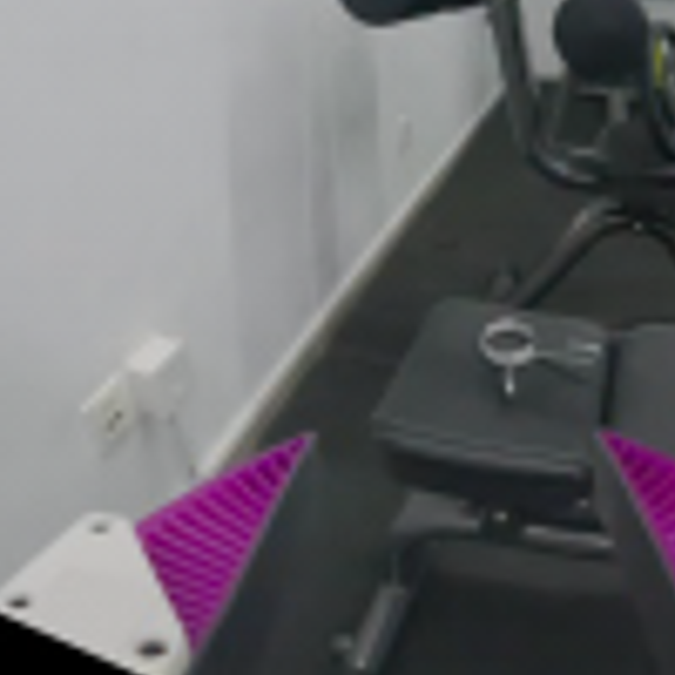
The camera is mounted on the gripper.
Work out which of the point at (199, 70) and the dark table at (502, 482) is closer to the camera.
dark table at (502, 482)
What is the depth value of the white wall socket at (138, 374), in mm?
844
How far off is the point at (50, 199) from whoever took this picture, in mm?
650
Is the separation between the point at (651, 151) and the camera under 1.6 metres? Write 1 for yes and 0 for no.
1
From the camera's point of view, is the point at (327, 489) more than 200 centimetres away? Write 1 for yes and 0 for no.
0
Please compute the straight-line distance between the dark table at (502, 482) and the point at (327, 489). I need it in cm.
65
